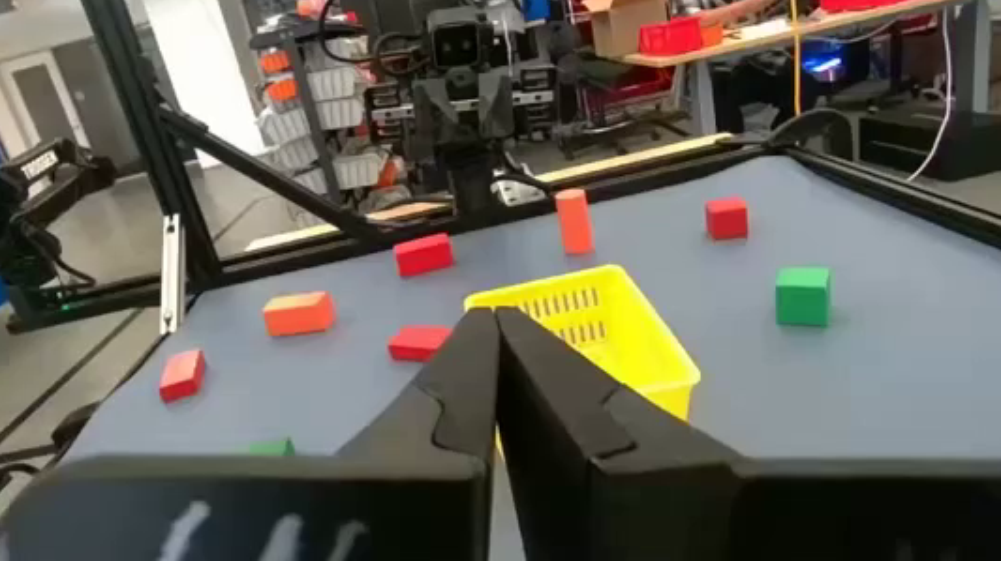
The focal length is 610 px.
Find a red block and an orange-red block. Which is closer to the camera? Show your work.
Red block: at (423, 254), depth ≈ 65.3 cm
Orange-red block: at (299, 314), depth ≈ 57.9 cm
Comparison: 57.9 < 65.3
Closer to the camera: orange-red block
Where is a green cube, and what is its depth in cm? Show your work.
Pixel: (802, 282)
Edge pixels: (802, 269), (802, 323)
Apparent size = 323 - 269 = 54 px
Real size ≈ 3.7 cm
Depth = focal length * real size / apparent size = 610 * 3.7 / 54 = 41.8 cm
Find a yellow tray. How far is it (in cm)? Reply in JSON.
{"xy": [590, 304], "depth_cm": 43.6}
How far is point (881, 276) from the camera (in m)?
0.441
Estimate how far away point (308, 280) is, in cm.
71.8
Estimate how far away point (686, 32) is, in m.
2.359
